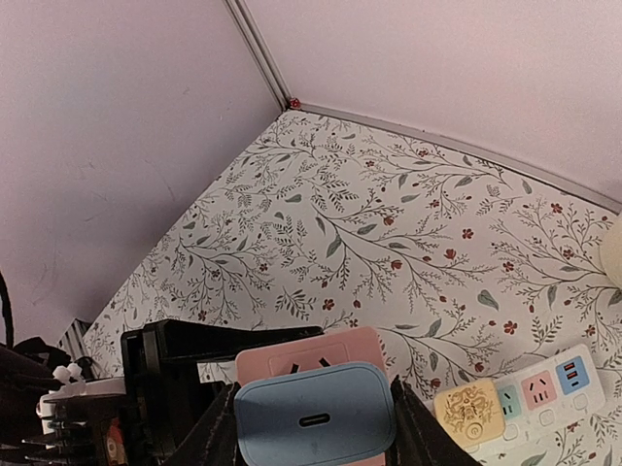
range to the spot at (493, 373):
30.9 cm.
the spot at (453, 426) vs the spot at (554, 293) nearer:
The spot at (453, 426).
lens-to-spot at (371, 188) distance:
52.3 cm.
more remote of the spot at (500, 229) and the spot at (367, 170):
The spot at (367, 170).
the spot at (380, 144) camera distance:
57.4 cm.
